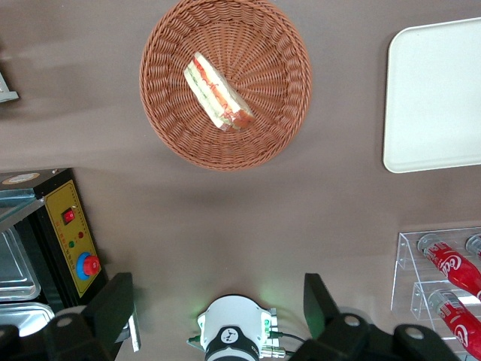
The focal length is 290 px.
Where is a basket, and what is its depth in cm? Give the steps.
Pixel: (169, 50)
Edges: (140, 85), (311, 85)
Size in pixels = 311 − 140 = 171 px
Actual size ≈ 29.1 cm
Depth = focal length × actual size ÷ size in pixels = 290 × 29.1 ÷ 171 = 49.4 cm
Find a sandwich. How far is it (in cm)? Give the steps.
Pixel: (219, 91)
Edges: (201, 105), (228, 83)
Size in pixels = √((228 − 201)² + (105 − 83)²) = 35 px
Actual size ≈ 5.4 cm
Depth = focal length × actual size ÷ size in pixels = 290 × 5.4 ÷ 35 = 44.7 cm
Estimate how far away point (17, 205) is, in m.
0.481
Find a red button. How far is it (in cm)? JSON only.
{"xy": [91, 265], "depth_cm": 64.4}
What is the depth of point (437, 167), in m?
0.590
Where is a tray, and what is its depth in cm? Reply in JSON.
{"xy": [435, 97], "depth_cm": 54.3}
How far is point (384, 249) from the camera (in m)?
0.671
